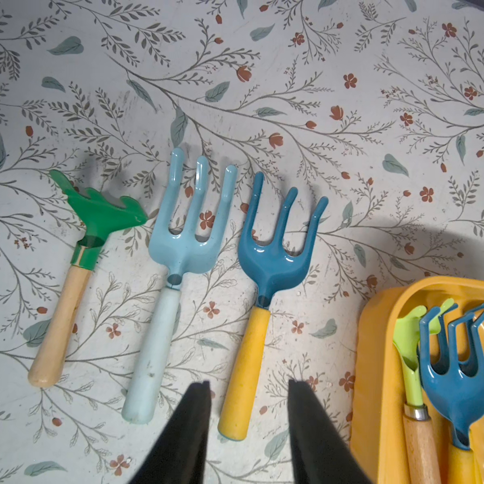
(1) Figure out the distance from the fingertips to the blue fork at (276, 269).
Solution: About 16.3 centimeters straight-line.
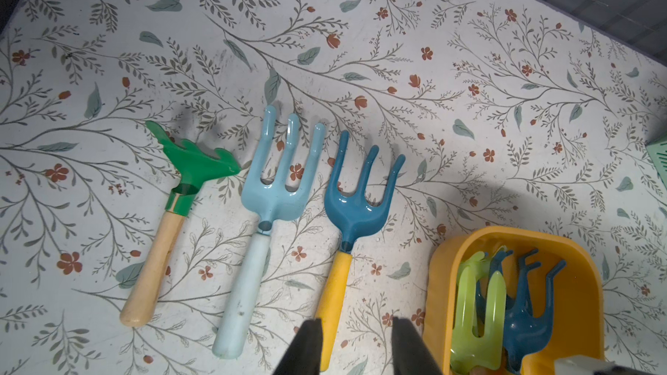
(2) Figure out the distance from the fingertips to the light blue fork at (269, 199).
Solution: About 17.3 centimeters straight-line.
